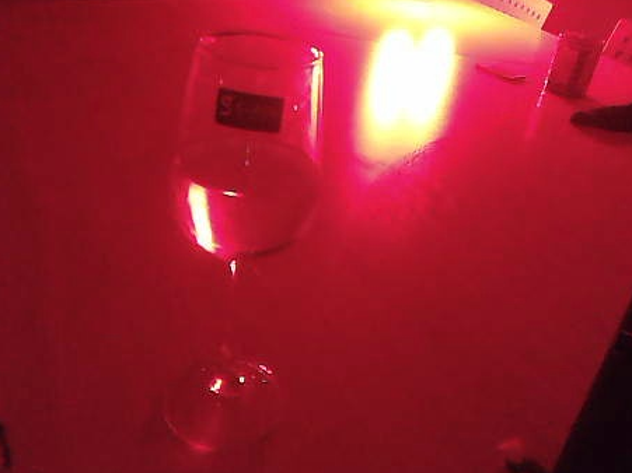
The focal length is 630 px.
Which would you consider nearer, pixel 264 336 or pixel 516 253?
pixel 264 336

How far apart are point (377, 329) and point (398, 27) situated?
1056mm

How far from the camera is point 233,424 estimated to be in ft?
1.28

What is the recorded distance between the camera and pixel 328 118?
85.2cm

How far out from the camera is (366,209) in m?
0.64

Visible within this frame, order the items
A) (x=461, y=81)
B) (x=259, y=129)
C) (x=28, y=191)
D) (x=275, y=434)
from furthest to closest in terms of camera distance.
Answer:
(x=461, y=81), (x=28, y=191), (x=275, y=434), (x=259, y=129)

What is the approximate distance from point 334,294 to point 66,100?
0.48m

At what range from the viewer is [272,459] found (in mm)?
373

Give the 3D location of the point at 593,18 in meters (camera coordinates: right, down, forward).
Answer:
(0.716, -0.563, 1.623)

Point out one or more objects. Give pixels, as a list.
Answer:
- glass (250, 182)

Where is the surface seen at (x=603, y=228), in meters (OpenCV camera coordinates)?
(0.301, -0.008, 0.670)

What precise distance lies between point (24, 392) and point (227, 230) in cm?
19.5

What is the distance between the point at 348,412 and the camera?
1.346 ft

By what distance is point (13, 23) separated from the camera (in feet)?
3.37

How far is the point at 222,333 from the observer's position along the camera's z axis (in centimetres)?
45.8

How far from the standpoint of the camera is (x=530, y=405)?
1.430ft

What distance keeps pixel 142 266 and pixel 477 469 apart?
0.955 feet

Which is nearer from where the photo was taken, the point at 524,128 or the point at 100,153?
the point at 100,153
